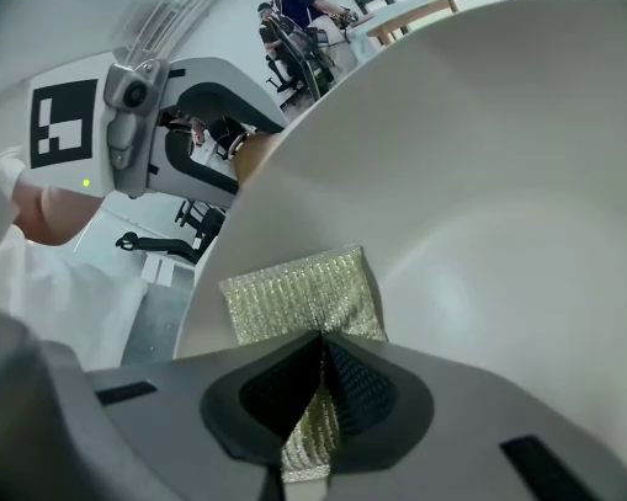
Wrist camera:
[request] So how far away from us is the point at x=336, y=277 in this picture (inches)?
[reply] 5.2 inches.
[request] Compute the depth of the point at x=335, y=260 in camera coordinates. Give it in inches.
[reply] 5.3 inches.
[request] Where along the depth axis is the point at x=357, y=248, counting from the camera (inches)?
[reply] 5.5 inches.
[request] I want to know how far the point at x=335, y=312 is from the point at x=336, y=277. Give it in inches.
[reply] 1.0 inches.
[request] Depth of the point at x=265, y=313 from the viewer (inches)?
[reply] 5.1 inches.
